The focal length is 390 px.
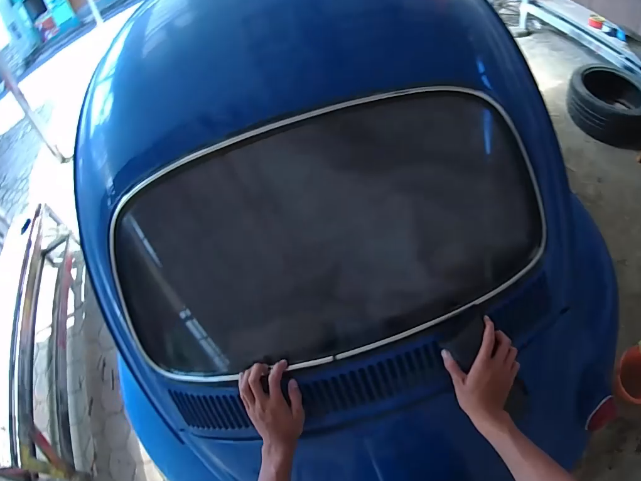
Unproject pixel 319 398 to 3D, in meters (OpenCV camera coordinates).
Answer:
(-0.008, 0.256, 0.593)

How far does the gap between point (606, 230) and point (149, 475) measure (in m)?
2.509

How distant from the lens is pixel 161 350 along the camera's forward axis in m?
0.893

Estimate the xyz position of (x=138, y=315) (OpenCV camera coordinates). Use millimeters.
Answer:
(-451, 185, 865)

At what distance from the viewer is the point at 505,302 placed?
59.0 centimetres

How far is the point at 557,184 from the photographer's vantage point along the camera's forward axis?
2.287 ft

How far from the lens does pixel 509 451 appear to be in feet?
1.381

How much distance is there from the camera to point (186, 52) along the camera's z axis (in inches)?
43.06

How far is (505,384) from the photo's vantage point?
1.700 ft

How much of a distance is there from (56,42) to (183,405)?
8.684m

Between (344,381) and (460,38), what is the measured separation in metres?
0.853

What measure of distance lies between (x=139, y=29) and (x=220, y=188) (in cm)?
81.7

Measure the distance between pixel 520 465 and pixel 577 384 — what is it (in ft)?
1.743

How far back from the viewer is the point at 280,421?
1.816ft

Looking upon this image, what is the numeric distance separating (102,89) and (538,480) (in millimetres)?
1221

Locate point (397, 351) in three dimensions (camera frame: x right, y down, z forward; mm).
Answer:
(116, 175, 579)

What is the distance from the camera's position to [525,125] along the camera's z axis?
68.6 cm

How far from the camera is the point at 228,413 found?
0.628 meters
